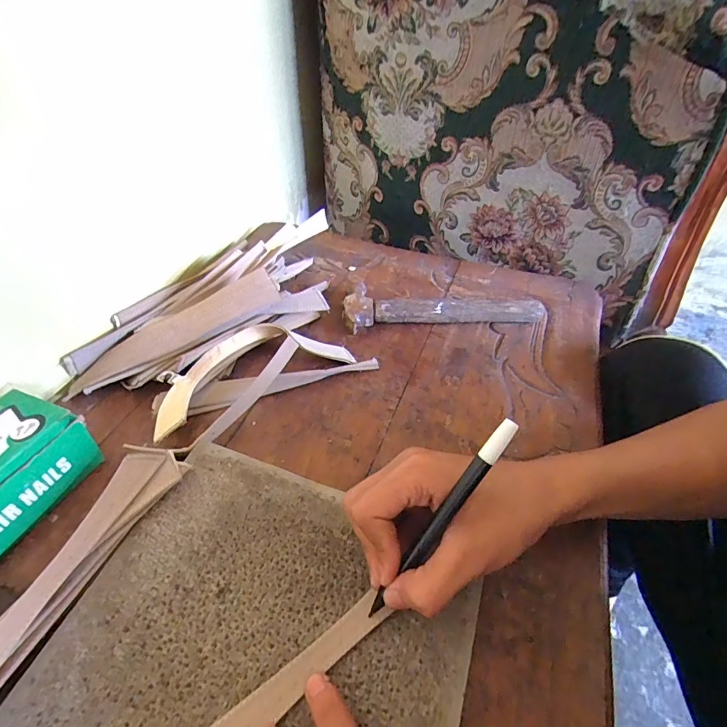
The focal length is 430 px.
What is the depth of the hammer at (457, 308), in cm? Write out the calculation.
Edge pixels: (342, 312), (541, 302)
True size parallel to the image plane ≈ 21.7 cm
Apparent size = √((541 - 342)² + (312 - 302)²) = 199 px
Distance = focal length · true size / apparent size = 430 · 21.7 / 199 = 46.9 cm
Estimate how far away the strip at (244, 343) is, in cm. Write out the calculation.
Edge pixels: (152, 441), (355, 358)
True size parallel to the image plane ≈ 19.6 cm
Apparent size = √((355 - 152)² + (441 - 358)²) = 219 px
Distance = focal length · true size / apparent size = 430 · 19.6 / 219 = 38.5 cm
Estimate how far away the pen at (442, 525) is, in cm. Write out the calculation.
Edge pixels: (511, 420), (370, 616)
True size parallel to the image plane ≈ 12.8 cm
Apparent size = √((511 - 370)² + (616 - 420)²) = 241 px
Distance = focal length · true size / apparent size = 430 · 12.8 / 241 = 22.8 cm
